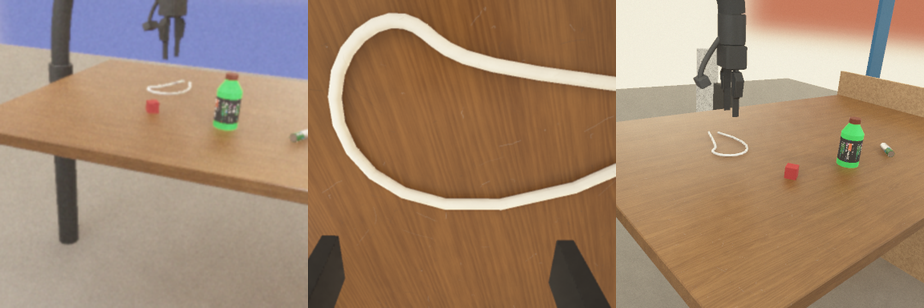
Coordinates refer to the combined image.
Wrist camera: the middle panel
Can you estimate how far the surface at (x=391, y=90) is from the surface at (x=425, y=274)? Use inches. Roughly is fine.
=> My estimate is 5 in.
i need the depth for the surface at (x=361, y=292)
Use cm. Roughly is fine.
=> Depth: 25 cm.
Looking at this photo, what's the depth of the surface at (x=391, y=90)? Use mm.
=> 180 mm from the camera.
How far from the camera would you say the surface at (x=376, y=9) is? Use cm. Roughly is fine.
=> The depth is 16 cm.
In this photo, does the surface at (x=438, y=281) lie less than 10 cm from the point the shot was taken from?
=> Nope.
